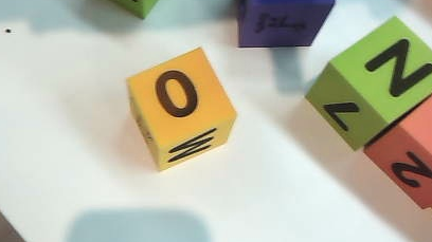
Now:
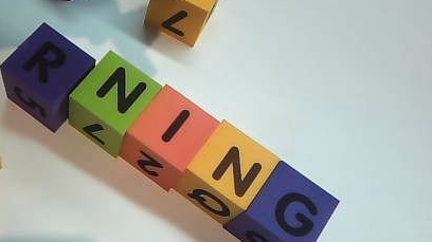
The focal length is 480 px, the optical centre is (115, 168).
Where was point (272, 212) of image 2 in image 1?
out of view
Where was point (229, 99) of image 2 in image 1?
out of view
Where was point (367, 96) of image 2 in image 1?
out of view
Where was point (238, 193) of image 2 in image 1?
out of view
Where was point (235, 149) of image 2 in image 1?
out of view
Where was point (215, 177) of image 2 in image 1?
out of view
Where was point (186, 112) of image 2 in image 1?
out of view
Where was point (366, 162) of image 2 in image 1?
out of view
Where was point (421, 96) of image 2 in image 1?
out of view
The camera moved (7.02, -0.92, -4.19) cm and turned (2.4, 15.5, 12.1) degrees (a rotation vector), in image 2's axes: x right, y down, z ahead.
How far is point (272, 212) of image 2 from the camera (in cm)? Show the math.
In image 1: out of view, so can't triangulate
Estimated depth ≈ 31.9 cm
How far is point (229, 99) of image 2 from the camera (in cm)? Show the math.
In image 1: out of view, so can't triangulate
Estimated depth ≈ 41.7 cm
